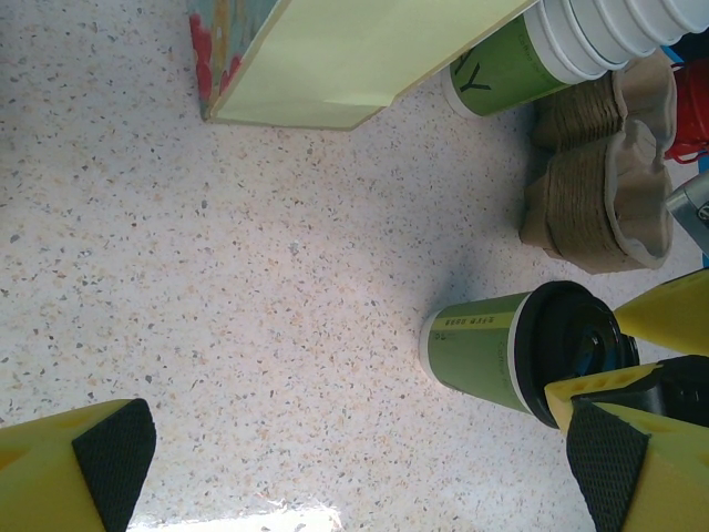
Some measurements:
is the surface at (49, 504) behind the surface at (26, 338) depth-wise
Answer:
nope
Does the camera see the surface at (373, 55) from a shorter distance than the surface at (230, 356)?
Answer:
yep
How much distance separates the camera from the surface at (173, 331)? No need to be exact.
Answer:
25 cm
Is the surface at (565, 320) in excess of 60 cm from the lens?
Answer:
nope
Camera distance of the surface at (692, 382)? No need to be exact.
Answer:
16 cm
What's the straight distance from the surface at (49, 504) over to the surface at (173, 331)? No need to be exact.
Answer:
19 cm
Could you tell me how far apart the surface at (230, 356) and the surface at (373, 55) really are? No need to be exact.
Answer:
19 cm
